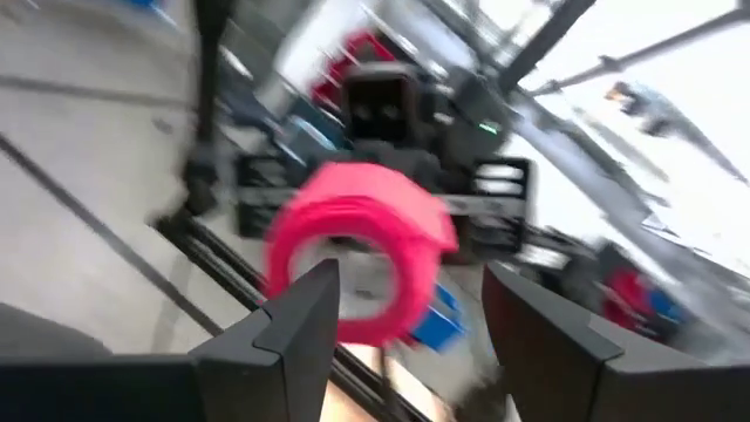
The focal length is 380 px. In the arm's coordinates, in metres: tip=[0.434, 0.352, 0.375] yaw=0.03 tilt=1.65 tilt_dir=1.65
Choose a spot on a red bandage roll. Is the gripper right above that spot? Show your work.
Red bandage roll: pixel (360, 201)
Spot straight below the gripper: (413, 277)
Offset right in the image ≈ -0.025 m
Offset up in the image ≈ 0.002 m
Image right, in the arm's axes = (cos(yaw), sin(yaw)) = (cos(0.03), sin(0.03)) = (1.000, 0.030)
Image up, in the arm's axes = (-sin(yaw), cos(yaw)) = (-0.030, 1.000)
Move = offset right · image right + offset up · image up = -0.025 · (1.000, 0.030) + 0.002 · (-0.030, 1.000) = (-0.025, 0.001) m
New position = tip + move = (0.434, 0.352) + (-0.025, 0.001) = (0.409, 0.353) m
Distance to move = √((-0.025)² + 0.001²) = 0.025 m
Lined up (within 0.02 m)? 0.025 ≥ 0.02, so no
